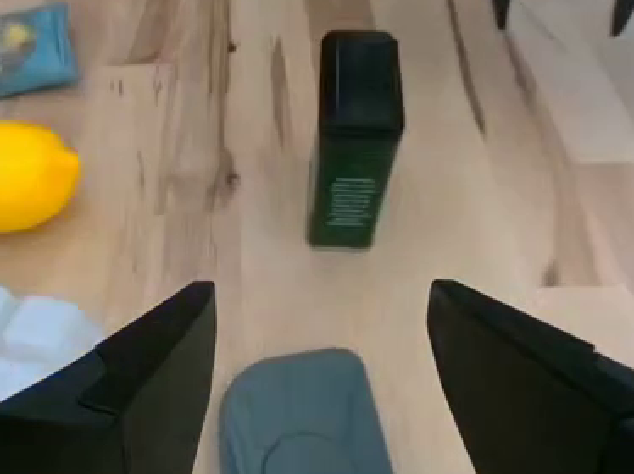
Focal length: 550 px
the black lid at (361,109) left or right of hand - right
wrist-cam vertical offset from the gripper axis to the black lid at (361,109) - 2.2 centimeters up
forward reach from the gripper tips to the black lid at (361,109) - 11.2 centimeters
